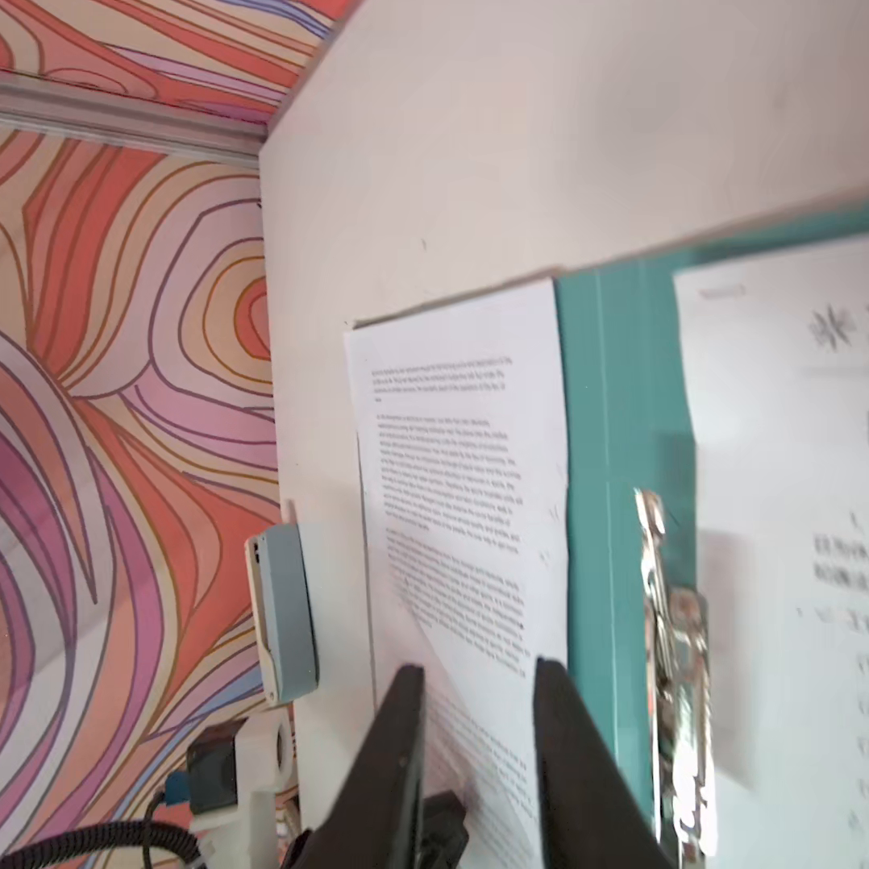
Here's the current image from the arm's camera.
<question>Would tapping the teal folder at <627, 410> from the right move it closer to the middle of the image?</question>
<answer>yes</answer>
<question>If I crop the image to keep only what lies right of the gripper, will the teal folder at <627, 410> still be in the crop?</question>
<answer>yes</answer>
